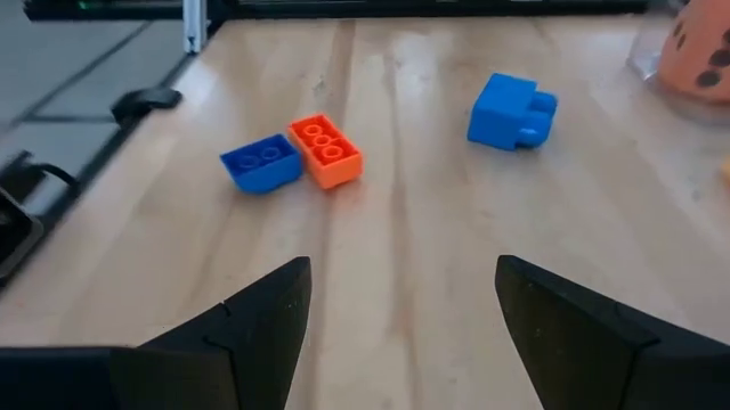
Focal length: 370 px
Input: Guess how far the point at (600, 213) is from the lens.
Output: 245 mm.
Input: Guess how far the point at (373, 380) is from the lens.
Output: 172 mm.
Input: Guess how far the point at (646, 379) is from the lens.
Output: 55 mm.
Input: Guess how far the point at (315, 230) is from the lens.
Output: 239 mm.
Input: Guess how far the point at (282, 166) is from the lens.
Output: 254 mm.
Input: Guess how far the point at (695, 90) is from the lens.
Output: 332 mm.
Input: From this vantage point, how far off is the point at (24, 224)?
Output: 220 mm.
